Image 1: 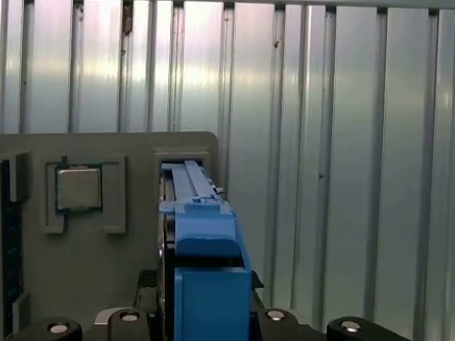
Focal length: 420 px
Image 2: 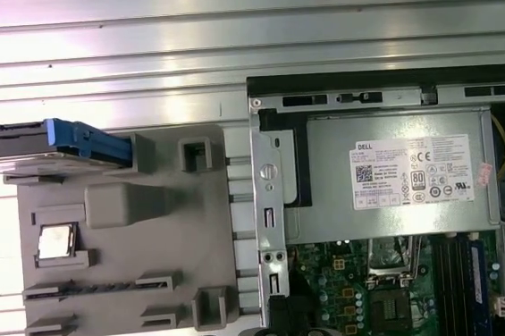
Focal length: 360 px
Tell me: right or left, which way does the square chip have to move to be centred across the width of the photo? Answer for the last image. left
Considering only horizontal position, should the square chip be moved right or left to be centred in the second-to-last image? right
